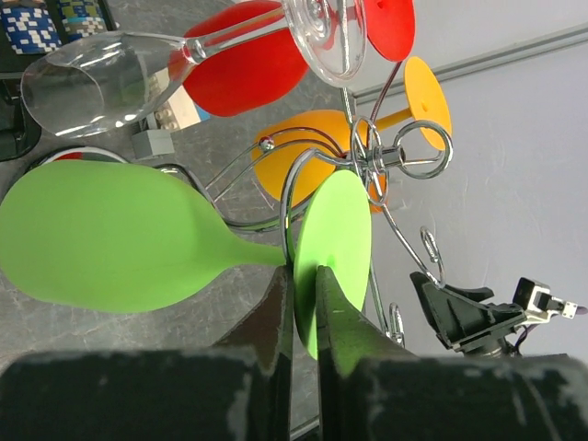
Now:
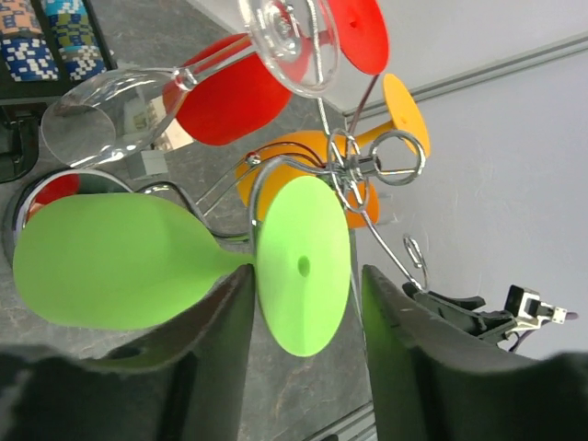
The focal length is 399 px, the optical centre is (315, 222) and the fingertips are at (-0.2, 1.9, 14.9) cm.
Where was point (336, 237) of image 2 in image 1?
[362, 237]
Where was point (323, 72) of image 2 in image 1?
[350, 58]
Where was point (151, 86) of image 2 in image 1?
[156, 57]
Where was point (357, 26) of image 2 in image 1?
[384, 6]
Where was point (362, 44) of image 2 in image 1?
[388, 27]
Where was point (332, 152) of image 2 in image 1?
[355, 142]
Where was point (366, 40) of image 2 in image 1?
[392, 23]
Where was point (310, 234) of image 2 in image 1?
[342, 233]
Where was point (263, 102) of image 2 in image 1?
[278, 83]
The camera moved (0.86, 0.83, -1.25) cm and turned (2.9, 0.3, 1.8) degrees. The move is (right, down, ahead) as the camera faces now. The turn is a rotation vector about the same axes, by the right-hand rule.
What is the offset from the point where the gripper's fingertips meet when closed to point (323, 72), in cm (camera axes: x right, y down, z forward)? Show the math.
Match in image 1: (350, 58)
Lens distortion: small
With the camera's turn undone = (350, 58) rotated by (-2.9, -0.3, -1.8) degrees = (342, 80)
Parallax in x = 342 - 323 = 19 px
Pixels from centre = 342 - 315 = 27 px
Depth = (focal length · move right - pixels from centre · move ahead) / parallax = (399 · 0.86 - 27 · (-1.25)) / 19 = (343.14 - (-33.75)) / 19 = 376.89 / 19 = 19.8 cm
Right of the camera = (x - centre x) · depth / focal length = (323 - 315) · 19.8 / 399 = 0.4 cm
Down from the camera = (y - centre y) · depth / focal length = (72 - 222) · 19.8 / 399 = -7.4 cm
From the fingertips = (right, down, depth) - fingertips = (0.4, -7.4, 19.8) - (-0.2, 1.9, 14.9) = (0.6, -9.3, 4.9) cm
Between the fingers? no
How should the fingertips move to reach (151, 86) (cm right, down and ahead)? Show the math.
Match in image 1: (156, 57)
Lens distortion: small
With the camera's turn undone = (156, 57) rotated by (-2.9, -0.3, -1.8) degrees = (152, 85)
Parallax in x = 152 - 151 = 1 px, too small to triangulate
Depth by eye ≈ 22.8 cm
Right of the camera ≈ -9.5 cm
Down from the camera ≈ -7.9 cm
From the fingertips = (right, down, depth) - fingertips = (-9.5, -7.9, 22.8) - (-0.2, 1.9, 14.9) = (-9.3, -9.8, 7.9) cm
Between the fingers? no
